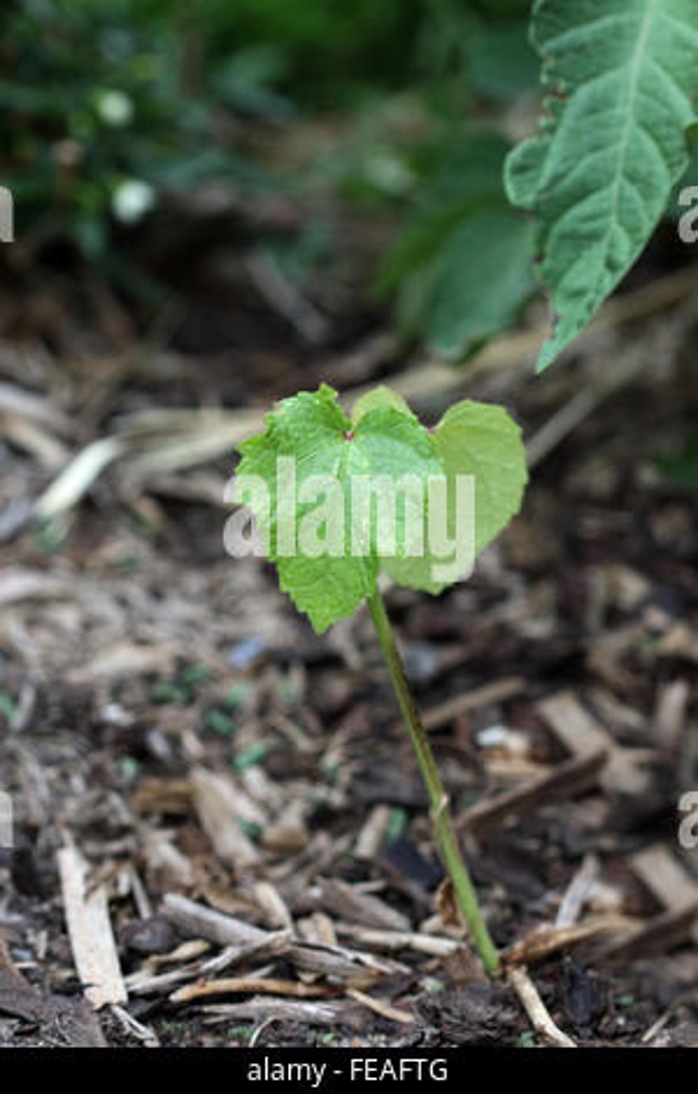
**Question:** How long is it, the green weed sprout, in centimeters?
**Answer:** About 9.7 centimetres.

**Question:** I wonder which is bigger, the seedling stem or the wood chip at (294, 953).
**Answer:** In real life, the seedling stem.

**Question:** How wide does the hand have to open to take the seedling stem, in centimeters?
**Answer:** I'd put it at 0.3 centimetres.

